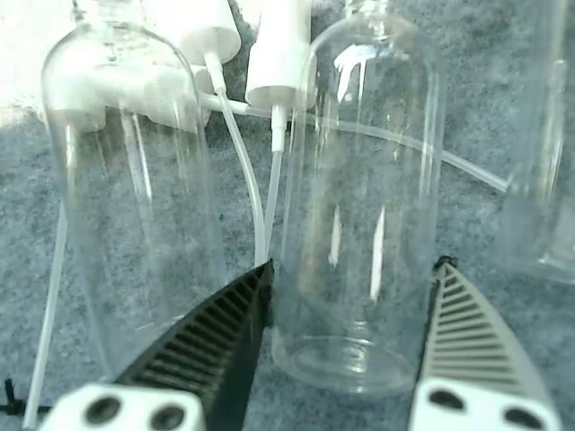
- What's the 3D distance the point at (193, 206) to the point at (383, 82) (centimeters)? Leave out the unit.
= 8.0
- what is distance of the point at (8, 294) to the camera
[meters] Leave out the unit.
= 0.169
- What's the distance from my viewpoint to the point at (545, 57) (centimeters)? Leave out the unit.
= 12.7
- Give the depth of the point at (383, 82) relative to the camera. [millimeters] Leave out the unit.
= 130
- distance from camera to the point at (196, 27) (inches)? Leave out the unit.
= 5.5
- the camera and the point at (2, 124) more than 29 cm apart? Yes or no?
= no
